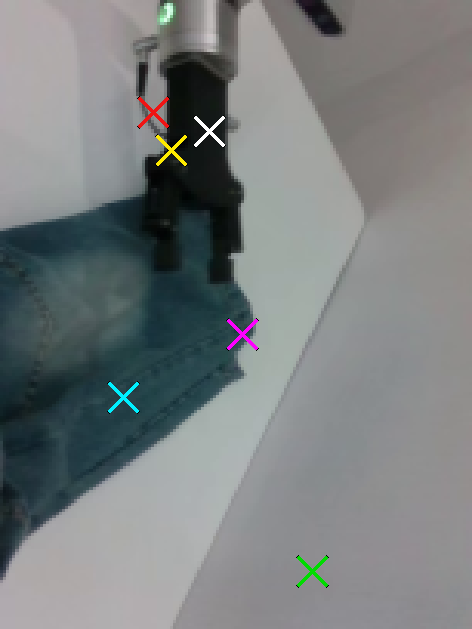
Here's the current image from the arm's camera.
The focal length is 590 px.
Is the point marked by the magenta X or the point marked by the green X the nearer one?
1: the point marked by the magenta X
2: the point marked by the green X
2
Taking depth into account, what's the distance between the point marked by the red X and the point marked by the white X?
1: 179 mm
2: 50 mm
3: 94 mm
1
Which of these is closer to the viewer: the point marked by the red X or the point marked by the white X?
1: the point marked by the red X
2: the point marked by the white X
2
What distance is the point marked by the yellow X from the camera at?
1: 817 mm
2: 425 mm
2
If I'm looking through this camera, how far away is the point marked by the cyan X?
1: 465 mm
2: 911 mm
1
